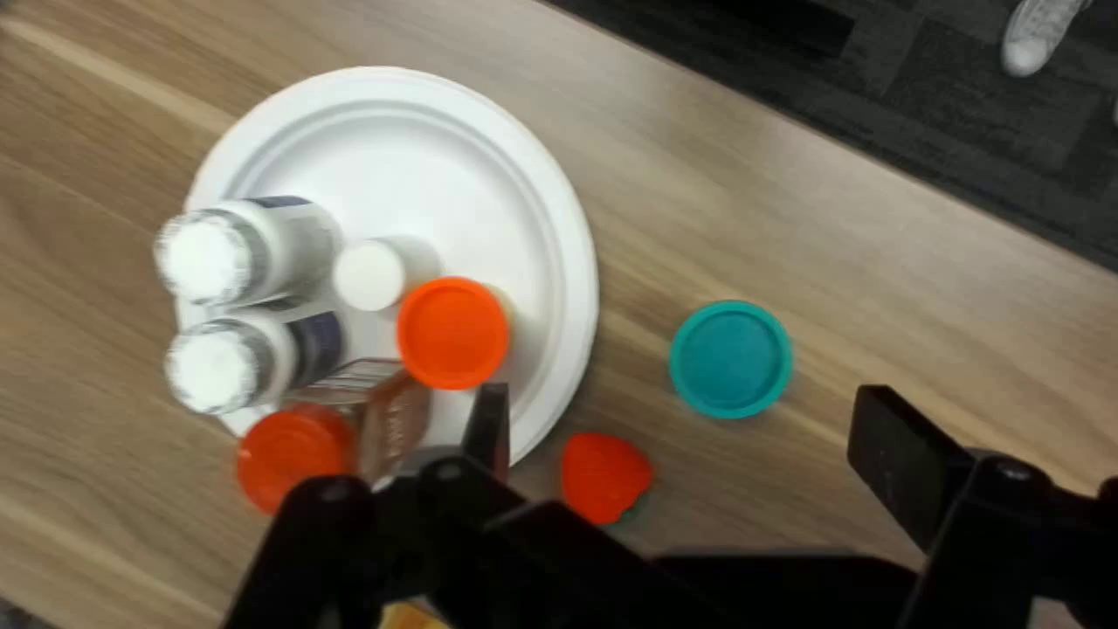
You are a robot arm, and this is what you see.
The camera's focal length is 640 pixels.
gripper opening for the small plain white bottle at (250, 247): 1.7 inches
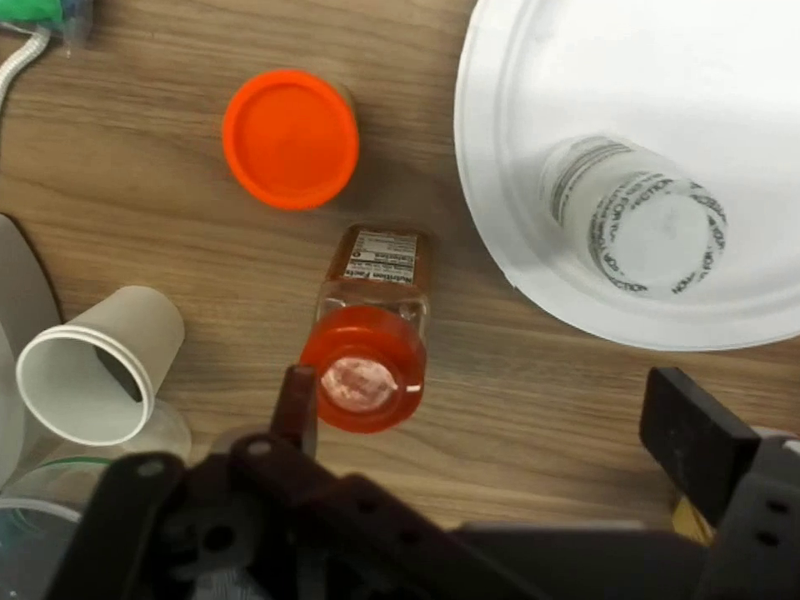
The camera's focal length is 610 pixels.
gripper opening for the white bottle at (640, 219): 1.6 inches
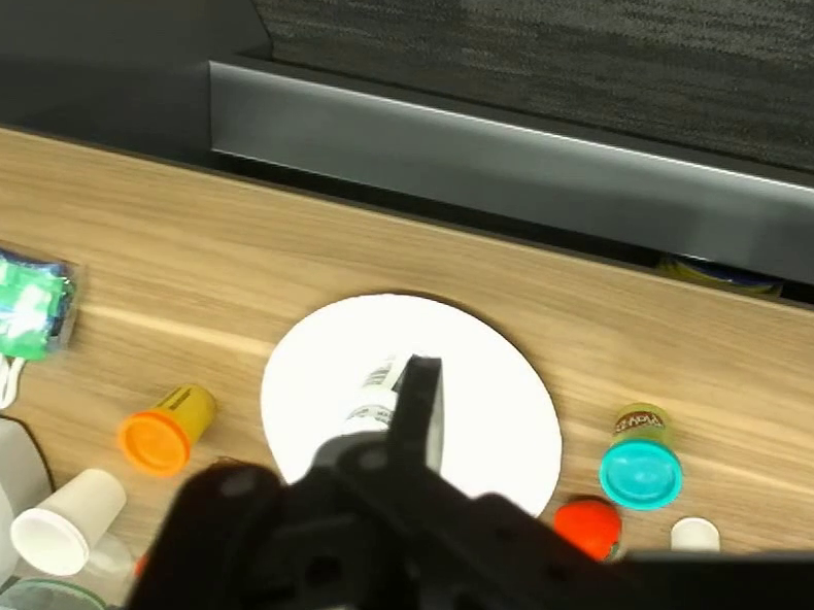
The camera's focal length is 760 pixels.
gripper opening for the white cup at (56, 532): 2.1 inches
